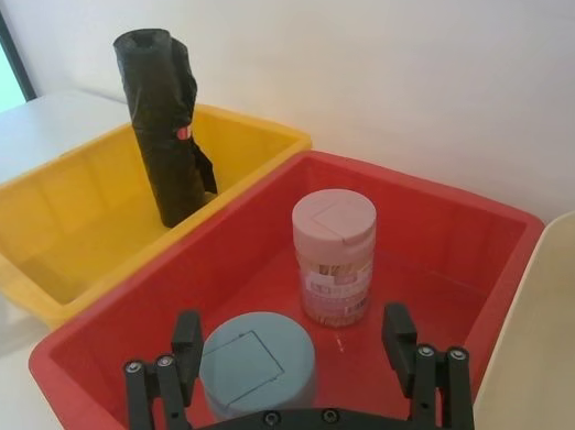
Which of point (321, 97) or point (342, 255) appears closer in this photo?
point (342, 255)

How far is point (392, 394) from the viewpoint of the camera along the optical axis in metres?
0.249

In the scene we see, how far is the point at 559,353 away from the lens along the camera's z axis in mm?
261

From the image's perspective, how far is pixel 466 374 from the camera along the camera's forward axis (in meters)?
0.141

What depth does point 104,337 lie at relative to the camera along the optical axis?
22.8 centimetres

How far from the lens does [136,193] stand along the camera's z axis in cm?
43.2

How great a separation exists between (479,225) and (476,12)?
0.507ft

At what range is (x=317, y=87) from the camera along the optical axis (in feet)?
1.387

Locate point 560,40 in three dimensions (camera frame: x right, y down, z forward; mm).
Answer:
(179, -115, 289)

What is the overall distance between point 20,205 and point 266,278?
210 mm

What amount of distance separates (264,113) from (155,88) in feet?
0.623

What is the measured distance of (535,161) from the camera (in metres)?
0.336

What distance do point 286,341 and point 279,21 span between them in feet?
1.076

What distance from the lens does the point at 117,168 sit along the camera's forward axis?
40.9 centimetres

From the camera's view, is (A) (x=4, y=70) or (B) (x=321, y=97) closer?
(B) (x=321, y=97)

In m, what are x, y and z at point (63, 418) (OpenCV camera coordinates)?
(-0.096, 0.087, 0.179)

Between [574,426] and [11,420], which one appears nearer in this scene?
[574,426]

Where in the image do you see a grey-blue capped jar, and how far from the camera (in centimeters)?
(257, 366), 17.5 centimeters
